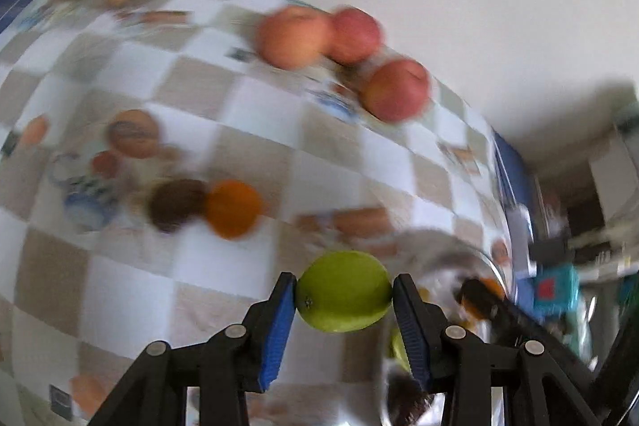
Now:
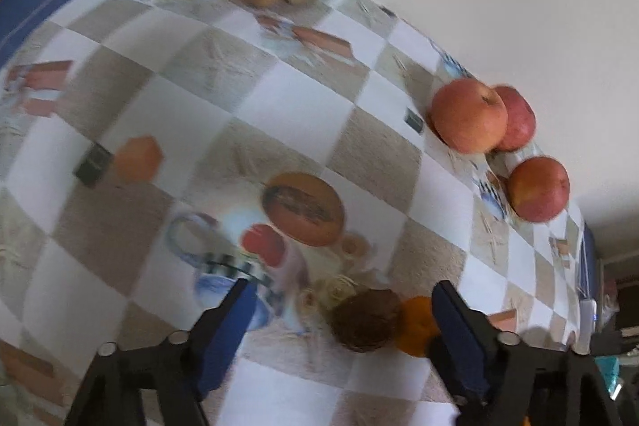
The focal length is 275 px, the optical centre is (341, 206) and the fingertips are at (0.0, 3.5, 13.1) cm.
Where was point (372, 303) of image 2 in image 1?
[169, 189]
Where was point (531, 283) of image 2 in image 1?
[407, 181]
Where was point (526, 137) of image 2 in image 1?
[371, 45]
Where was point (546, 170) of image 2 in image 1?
[394, 67]
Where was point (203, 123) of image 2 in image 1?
[72, 96]
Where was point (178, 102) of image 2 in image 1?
[58, 87]
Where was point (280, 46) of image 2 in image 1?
[129, 30]
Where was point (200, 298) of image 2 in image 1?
[68, 210]
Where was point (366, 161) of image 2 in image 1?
[185, 91]
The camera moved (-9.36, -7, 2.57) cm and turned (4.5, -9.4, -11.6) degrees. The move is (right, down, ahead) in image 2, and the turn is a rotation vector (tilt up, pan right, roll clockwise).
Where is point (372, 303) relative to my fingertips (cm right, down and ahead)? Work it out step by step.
In image 1: (169, 189)
Lens distortion: too large to triangulate
Depth ≈ 13.8 cm
Right of the camera ≈ 1.6 cm
Down from the camera ≈ 5.1 cm
Offset = (right, down, depth) - fingertips = (1.6, 5.1, 13.8) - (0.0, 3.5, 13.1) = (1.6, 1.6, 0.7) cm
Would closing now pinch that exact spot? maybe
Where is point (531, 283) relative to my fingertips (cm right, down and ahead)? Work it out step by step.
In image 1: (407, 181)
Lens distortion: too large to triangulate
Depth ≈ 24.1 cm
Right of the camera ≈ 20.9 cm
Down from the camera ≈ 8.4 cm
Offset = (right, down, depth) - fingertips = (20.9, 8.4, 24.1) - (0.0, 3.5, 13.1) = (20.9, 4.9, 11.0) cm
Would closing now pinch that exact spot? no
